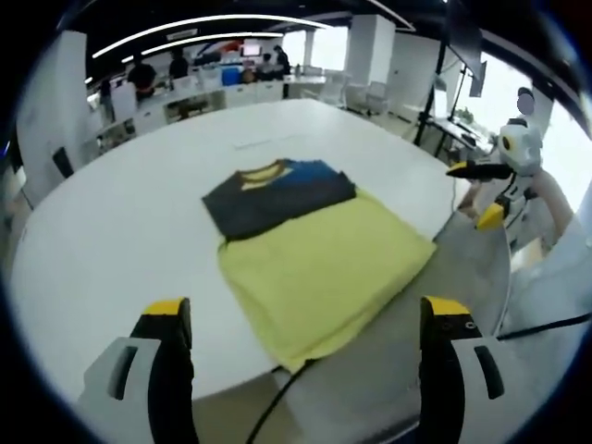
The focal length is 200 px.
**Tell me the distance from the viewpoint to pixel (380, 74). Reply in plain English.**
The estimated depth of pixel (380, 74) from the camera is 336 centimetres.

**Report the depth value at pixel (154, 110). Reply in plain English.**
Pixel (154, 110) appears at a camera distance of 147 centimetres.

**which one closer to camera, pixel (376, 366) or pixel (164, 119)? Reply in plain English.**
For pixel (376, 366) versus pixel (164, 119), closer to the camera is pixel (376, 366).

